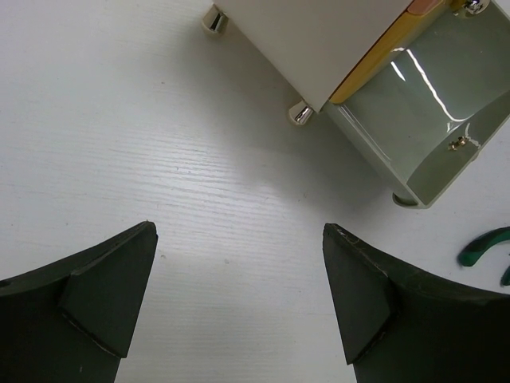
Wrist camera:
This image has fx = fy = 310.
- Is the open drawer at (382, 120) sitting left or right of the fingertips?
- Right.
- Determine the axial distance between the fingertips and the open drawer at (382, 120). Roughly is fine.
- 7 inches.
